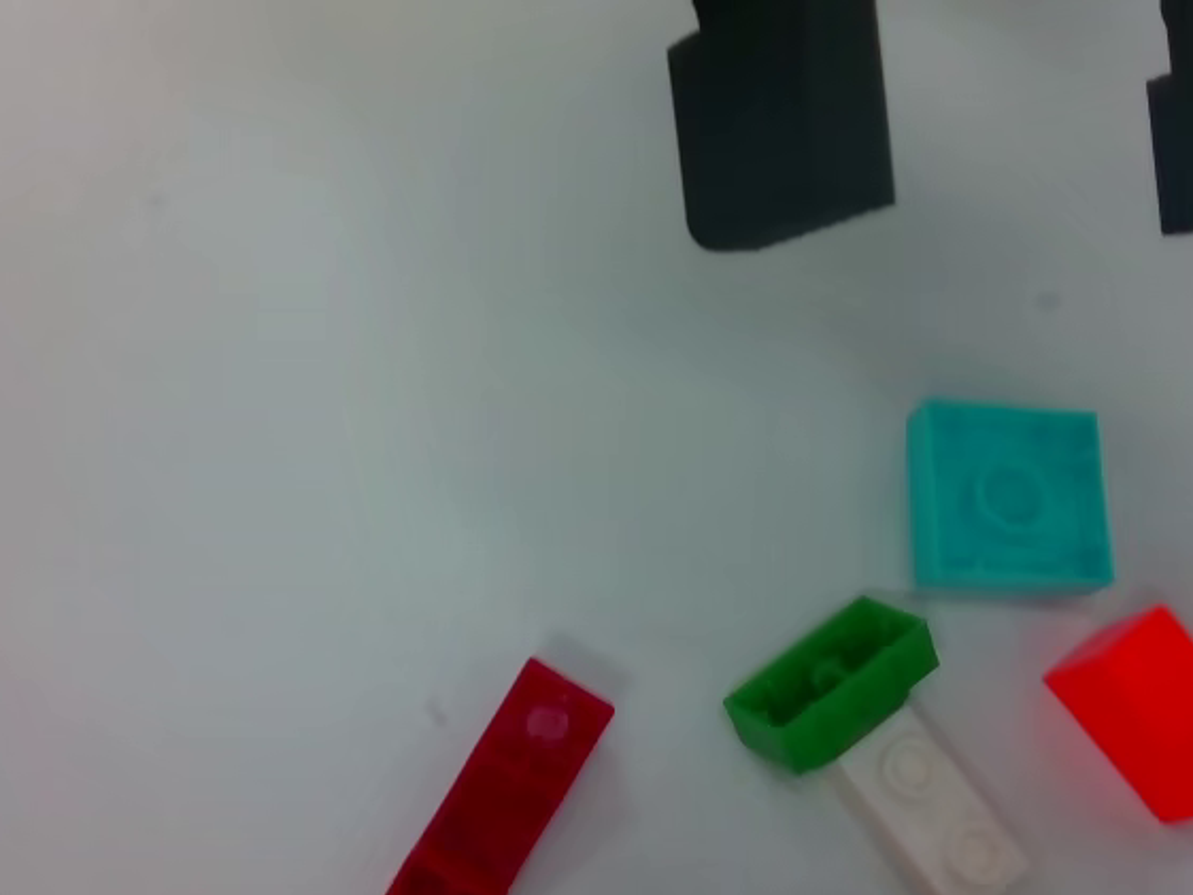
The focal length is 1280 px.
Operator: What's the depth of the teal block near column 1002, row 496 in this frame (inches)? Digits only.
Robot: 8.7
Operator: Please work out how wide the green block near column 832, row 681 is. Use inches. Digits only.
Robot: 0.7
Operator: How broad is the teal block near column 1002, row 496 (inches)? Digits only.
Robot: 1.3
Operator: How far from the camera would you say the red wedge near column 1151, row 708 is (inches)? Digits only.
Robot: 8.3
